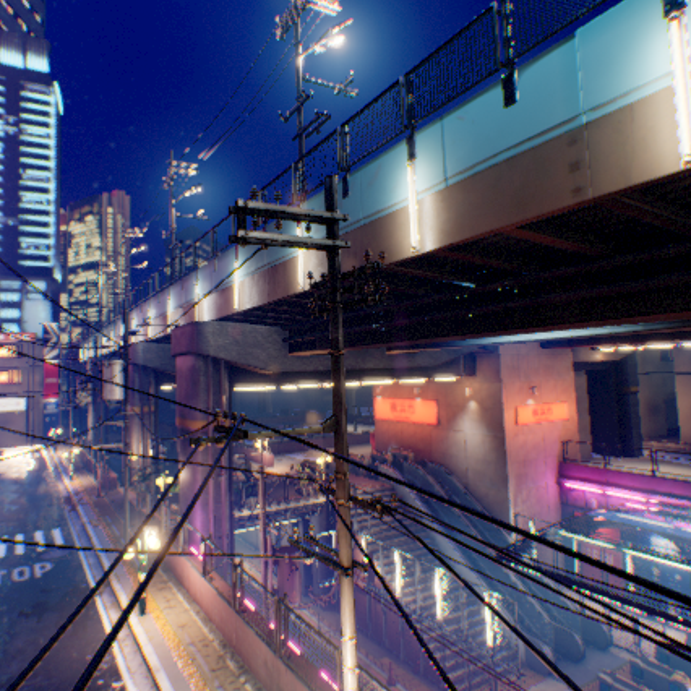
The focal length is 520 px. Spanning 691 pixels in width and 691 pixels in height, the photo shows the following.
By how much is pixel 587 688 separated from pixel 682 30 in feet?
78.9

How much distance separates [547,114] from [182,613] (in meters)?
15.7

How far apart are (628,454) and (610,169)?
3627 cm

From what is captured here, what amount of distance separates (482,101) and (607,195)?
3.06m

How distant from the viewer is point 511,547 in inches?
737

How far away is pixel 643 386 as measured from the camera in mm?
49787

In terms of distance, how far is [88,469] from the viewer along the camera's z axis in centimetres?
3914

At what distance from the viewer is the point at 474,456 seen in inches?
1253

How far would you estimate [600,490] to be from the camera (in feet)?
97.2

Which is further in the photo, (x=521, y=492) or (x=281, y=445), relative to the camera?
(x=281, y=445)

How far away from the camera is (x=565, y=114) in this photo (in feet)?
26.2

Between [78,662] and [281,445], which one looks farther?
[281,445]

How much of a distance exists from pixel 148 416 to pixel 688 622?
2937 centimetres

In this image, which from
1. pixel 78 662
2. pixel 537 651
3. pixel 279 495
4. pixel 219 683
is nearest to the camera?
pixel 537 651

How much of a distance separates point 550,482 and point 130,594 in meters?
24.2

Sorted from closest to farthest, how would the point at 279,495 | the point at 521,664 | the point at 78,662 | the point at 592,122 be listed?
the point at 592,122
the point at 78,662
the point at 521,664
the point at 279,495

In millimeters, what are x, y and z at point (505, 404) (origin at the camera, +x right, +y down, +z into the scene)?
(8862, 3264, 30190)

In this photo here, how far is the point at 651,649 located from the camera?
2506 cm

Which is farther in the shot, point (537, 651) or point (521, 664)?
point (521, 664)

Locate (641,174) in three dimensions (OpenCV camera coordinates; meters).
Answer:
(3.89, -2.29, 7.13)

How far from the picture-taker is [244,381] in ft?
77.3

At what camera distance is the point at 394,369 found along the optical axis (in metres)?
28.4

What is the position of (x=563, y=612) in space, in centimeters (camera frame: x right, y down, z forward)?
(1043, 1287, 2660)
